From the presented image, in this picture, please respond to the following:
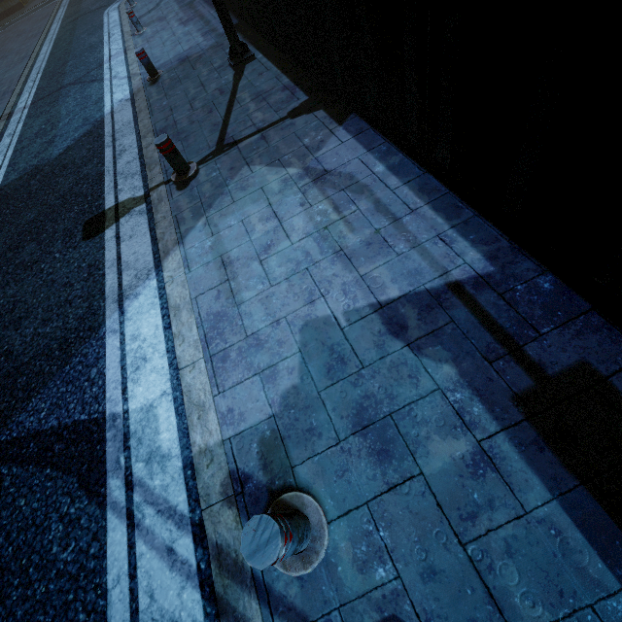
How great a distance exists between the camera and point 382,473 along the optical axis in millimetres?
2139

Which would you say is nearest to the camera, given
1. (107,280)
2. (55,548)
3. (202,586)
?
(202,586)

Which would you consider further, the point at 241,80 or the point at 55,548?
the point at 241,80

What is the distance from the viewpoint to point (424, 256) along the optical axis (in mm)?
2920

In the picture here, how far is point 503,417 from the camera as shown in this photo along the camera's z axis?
6.89 ft

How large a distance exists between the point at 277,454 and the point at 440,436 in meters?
1.21

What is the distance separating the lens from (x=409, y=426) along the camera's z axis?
7.34ft

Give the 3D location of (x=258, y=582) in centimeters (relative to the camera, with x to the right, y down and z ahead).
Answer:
(-35, 178, 204)

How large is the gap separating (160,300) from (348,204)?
247 cm

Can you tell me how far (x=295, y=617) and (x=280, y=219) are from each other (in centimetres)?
353

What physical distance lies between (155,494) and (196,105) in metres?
6.77

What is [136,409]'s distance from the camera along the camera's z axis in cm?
298

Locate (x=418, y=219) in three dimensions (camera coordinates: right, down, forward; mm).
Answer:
(1091, -933, 3158)

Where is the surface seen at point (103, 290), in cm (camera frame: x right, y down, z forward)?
(-272, -27, 407)

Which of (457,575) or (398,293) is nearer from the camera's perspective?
(457,575)

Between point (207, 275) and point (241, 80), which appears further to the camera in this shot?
point (241, 80)

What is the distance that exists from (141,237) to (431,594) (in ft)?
16.1

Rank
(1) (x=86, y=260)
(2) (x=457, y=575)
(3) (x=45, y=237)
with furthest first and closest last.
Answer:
1. (3) (x=45, y=237)
2. (1) (x=86, y=260)
3. (2) (x=457, y=575)

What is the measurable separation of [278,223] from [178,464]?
2702mm

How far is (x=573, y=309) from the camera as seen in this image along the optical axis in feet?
7.59

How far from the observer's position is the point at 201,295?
350 cm

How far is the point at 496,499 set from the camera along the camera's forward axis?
1902mm

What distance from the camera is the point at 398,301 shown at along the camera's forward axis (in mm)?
2758
